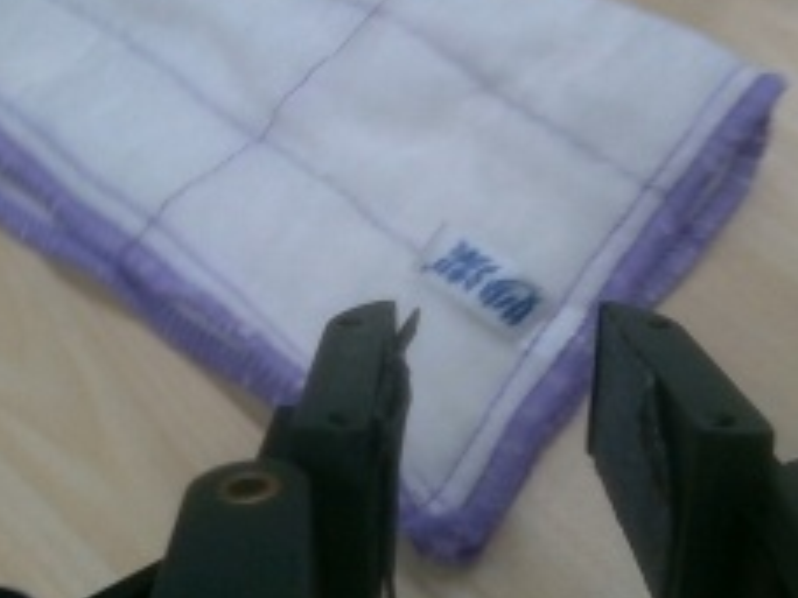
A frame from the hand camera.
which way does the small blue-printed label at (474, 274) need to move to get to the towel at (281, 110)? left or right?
left
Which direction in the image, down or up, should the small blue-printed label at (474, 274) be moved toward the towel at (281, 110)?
up
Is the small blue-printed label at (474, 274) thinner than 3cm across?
yep
